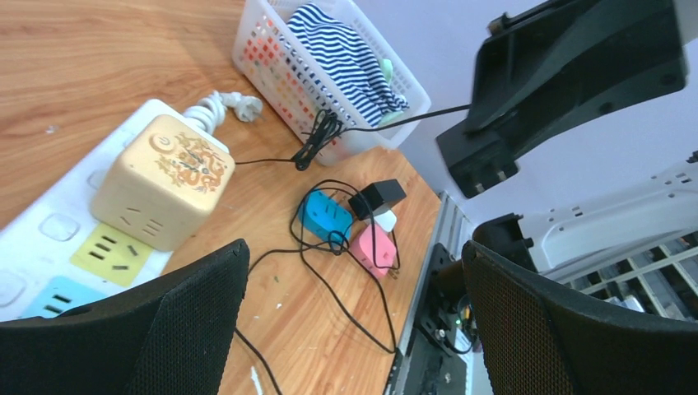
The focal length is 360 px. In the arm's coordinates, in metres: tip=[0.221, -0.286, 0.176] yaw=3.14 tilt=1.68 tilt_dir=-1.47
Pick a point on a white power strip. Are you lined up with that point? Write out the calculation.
White power strip: at (47, 285)
Going straight down, the gripper lands at: (183, 368)
Error right in the image ≈ -0.091 m
Error up in the image ≈ 0.005 m
Image right, in the arm's axes = (cos(yaw), sin(yaw)) = (cos(3.14), sin(3.14)) = (-1.000, 0.002)
Image up, in the arm's axes = (-sin(yaw), cos(yaw)) = (-0.002, -1.000)
Move = error right * image right + error up * image up = -0.091 * (-1.000, 0.002) + 0.005 * (-0.002, -1.000) = (0.091, -0.005) m
Goal = tip + move = (0.221, -0.286) + (0.091, -0.005) = (0.312, -0.291) m
Distance to move = sqrt(0.091^2 + (-0.005)^2) = 0.091 m
Lined up (within 0.02 m)? 0.091 >= 0.02, so no
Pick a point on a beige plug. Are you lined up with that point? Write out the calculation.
Beige plug: at (170, 172)
Going straight down, the gripper lands at: (183, 368)
Error right in the image ≈ -0.073 m
Error up in the image ≈ 0.060 m
Image right, in the arm's axes = (cos(yaw), sin(yaw)) = (cos(3.14), sin(3.14)) = (-1.000, 0.002)
Image up, in the arm's axes = (-sin(yaw), cos(yaw)) = (-0.002, -1.000)
Move = error right * image right + error up * image up = -0.073 * (-1.000, 0.002) + 0.060 * (-0.002, -1.000) = (0.073, -0.060) m
Goal = tip + move = (0.221, -0.286) + (0.073, -0.060) = (0.294, -0.346) m
Distance to move = sqrt(0.073^2 + (-0.060)^2) = 0.094 m
Lined up (within 0.02 m)? 0.094 >= 0.02, so no
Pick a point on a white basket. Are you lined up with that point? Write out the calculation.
White basket: at (272, 59)
Going straight down, the gripper lands at: (183, 368)
Error right in the image ≈ -0.050 m, ignoring height (the point only appears right of the landing spot because of the viewpoint)
Error up in the image ≈ 0.325 m
Image right, in the arm's axes = (cos(yaw), sin(yaw)) = (cos(3.14), sin(3.14)) = (-1.000, 0.002)
Image up, in the arm's axes = (-sin(yaw), cos(yaw)) = (-0.002, -1.000)
Move = error right * image right + error up * image up = -0.050 * (-1.000, 0.002) + 0.325 * (-0.002, -1.000) = (0.049, -0.325) m
Goal = tip + move = (0.221, -0.286) + (0.049, -0.325) = (0.270, -0.611) m
Distance to move = sqrt(0.049^2 + (-0.325)^2) = 0.329 m
Lined up (within 0.02 m)? 0.329 >= 0.02, so no
